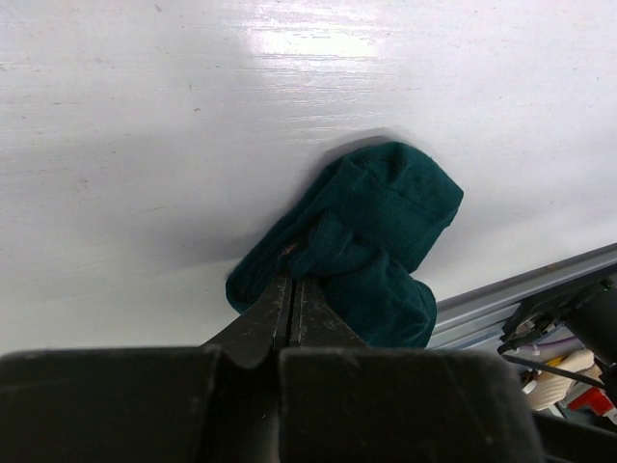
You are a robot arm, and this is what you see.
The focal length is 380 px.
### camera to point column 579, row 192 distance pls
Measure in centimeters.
24.3cm.

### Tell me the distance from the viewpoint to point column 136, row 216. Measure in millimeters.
119mm.

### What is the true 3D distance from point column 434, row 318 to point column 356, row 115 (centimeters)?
9.3cm.

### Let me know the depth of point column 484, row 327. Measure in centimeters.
33.7cm.

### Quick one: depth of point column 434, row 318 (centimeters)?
16.4cm.

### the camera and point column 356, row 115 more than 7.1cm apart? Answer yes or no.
Yes.

